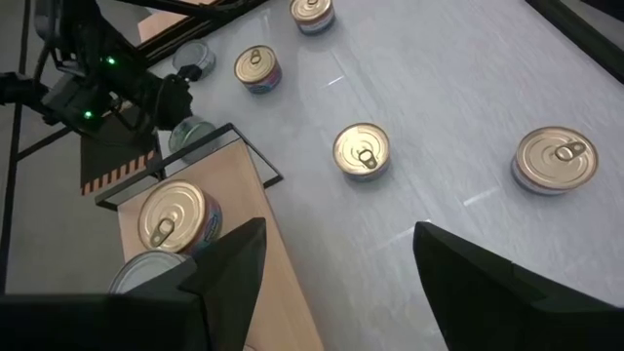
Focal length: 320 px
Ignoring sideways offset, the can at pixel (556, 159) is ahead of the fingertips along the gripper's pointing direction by 0.28 m.
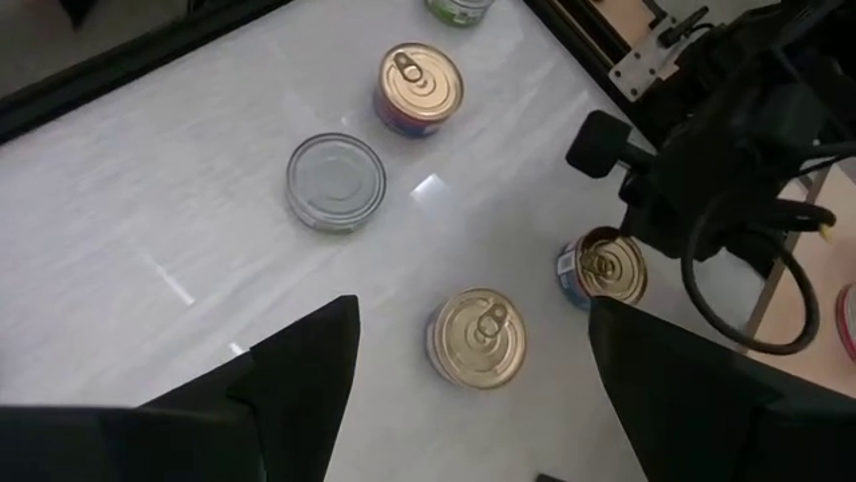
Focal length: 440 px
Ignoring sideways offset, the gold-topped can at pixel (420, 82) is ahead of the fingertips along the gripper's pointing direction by 0.36 m.
